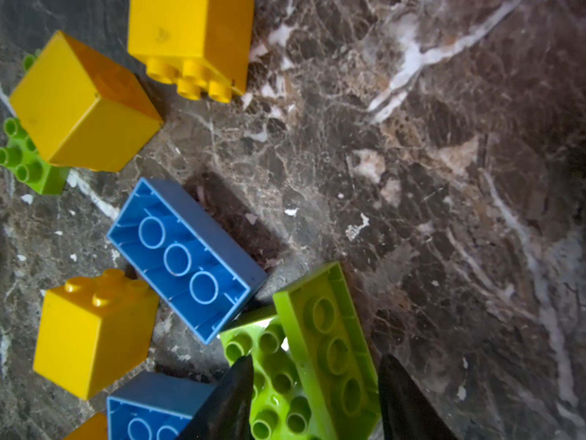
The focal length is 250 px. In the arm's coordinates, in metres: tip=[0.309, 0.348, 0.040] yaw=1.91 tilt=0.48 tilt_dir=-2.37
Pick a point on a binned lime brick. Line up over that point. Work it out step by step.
Binned lime brick: pixel (315, 307)
Going straight down, the gripper lands at: (311, 368)
Gap right in the picture ≈ 0.001 m
Gap up in the picture ≈ 0.021 m
Picture right, in the arm's axes = (cos(yaw), sin(yaw)) = (cos(1.91), sin(1.91)) = (-0.333, 0.943)
Picture up, in the arm's axes = (-sin(yaw), cos(yaw)) = (-0.943, -0.333)
Move = gap right × picture right + gap up × picture up = 0.001 × (-0.333, 0.943) + 0.021 × (-0.943, -0.333) = (-0.020, -0.006) m
Goal = tip + move = (0.309, 0.348) + (-0.020, -0.006) = (0.289, 0.342) m
Distance to move = √((-0.020)² + (-0.006)²) = 0.021 m
Lined up before moving (within 0.02 m)? 0.021 ≥ 0.02, so no
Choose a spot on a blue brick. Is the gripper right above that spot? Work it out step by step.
Blue brick: pixel (190, 260)
Going straight down, the gripper lands at: (311, 368)
Gap right in the picture ≈ -0.052 m
Gap up in the picture ≈ 0.037 m
Picture right, in the arm's axes = (cos(yaw), sin(yaw)) = (cos(1.91), sin(1.91)) = (-0.333, 0.943)
Picture up, in the arm's axes = (-sin(yaw), cos(yaw)) = (-0.943, -0.333)
Move = gap right × picture right + gap up × picture up = -0.052 × (-0.333, 0.943) + 0.037 × (-0.943, -0.333) = (-0.018, -0.061) m
Goal = tip + move = (0.309, 0.348) + (-0.018, -0.061) = (0.291, 0.287) m
Distance to move = √((-0.018)² + (-0.061)²) = 0.064 m
Lined up (within 0.02 m)? 0.064 ≥ 0.02, so no
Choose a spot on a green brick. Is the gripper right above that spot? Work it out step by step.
Green brick: pixel (27, 168)
Going straight down, the gripper lands at: (311, 368)
Gap right in the picture ≈ -0.152 m
Gap up in the picture ≈ 0.078 m
Picture right, in the arm's axes = (cos(yaw), sin(yaw)) = (cos(1.91), sin(1.91)) = (-0.333, 0.943)
Picture up, in the arm's axes = (-sin(yaw), cos(yaw)) = (-0.943, -0.333)
Move = gap right × picture right + gap up × picture up = -0.152 × (-0.333, 0.943) + 0.078 × (-0.943, -0.333) = (-0.023, -0.169) m
Goal = tip + move = (0.309, 0.348) + (-0.023, -0.169) = (0.286, 0.179) m
Distance to move = √((-0.023)² + (-0.169)²) = 0.171 m
Lined up (within 0.02 m)? 0.171 ≥ 0.02, so no
